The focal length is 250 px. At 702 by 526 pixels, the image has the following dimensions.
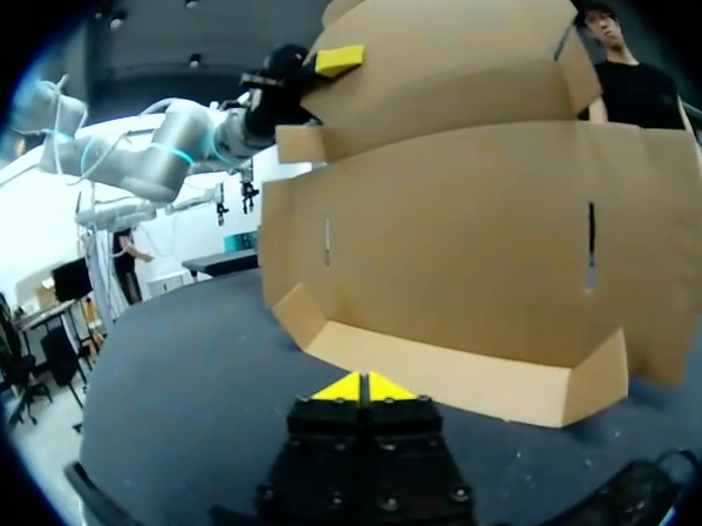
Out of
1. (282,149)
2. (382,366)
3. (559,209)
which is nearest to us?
(559,209)

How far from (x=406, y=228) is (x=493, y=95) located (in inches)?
4.22

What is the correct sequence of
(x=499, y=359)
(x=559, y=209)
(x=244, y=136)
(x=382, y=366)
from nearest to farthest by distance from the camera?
(x=559, y=209) < (x=499, y=359) < (x=382, y=366) < (x=244, y=136)

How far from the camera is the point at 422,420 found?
6.6cm

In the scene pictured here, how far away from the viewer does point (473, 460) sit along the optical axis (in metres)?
0.069

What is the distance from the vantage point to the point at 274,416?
0.377ft

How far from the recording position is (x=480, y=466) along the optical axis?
6.4 cm

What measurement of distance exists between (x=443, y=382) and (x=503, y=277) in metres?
0.072

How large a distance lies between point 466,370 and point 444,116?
0.527 feet

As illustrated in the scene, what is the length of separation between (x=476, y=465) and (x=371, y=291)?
0.142 m

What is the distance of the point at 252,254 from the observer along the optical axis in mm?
1285

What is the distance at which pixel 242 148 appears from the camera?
12.97 inches

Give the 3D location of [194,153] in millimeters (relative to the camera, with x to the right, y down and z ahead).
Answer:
(-275, -195, 335)

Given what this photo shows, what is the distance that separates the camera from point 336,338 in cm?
20.0

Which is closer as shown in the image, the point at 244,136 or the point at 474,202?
the point at 474,202

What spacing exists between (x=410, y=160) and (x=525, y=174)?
0.247 feet

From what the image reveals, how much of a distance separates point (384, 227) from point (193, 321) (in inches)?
11.40

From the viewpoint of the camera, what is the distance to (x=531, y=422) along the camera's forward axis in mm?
77

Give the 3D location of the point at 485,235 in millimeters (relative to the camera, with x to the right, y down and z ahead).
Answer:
(76, -17, 124)

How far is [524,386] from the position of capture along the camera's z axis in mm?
100

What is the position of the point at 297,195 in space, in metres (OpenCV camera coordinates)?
(-0.054, -0.068, 0.236)

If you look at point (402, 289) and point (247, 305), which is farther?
point (247, 305)

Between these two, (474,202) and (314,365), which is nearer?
(474,202)
